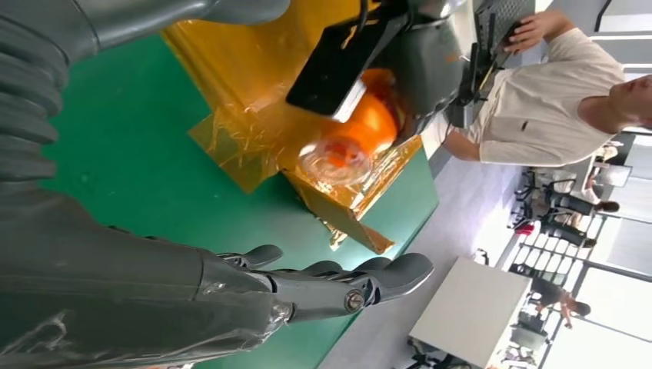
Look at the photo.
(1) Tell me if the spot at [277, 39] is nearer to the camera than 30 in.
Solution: yes
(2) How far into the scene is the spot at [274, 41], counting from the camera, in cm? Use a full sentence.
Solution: The camera is separated from the spot at [274, 41] by 39.5 cm.
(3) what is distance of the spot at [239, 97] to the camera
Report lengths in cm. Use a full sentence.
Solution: The spot at [239, 97] is at a depth of 38.2 cm.
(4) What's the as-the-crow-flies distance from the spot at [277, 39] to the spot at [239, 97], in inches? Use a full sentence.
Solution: The vector from the spot at [277, 39] to the spot at [239, 97] has a length of 3.3 in.
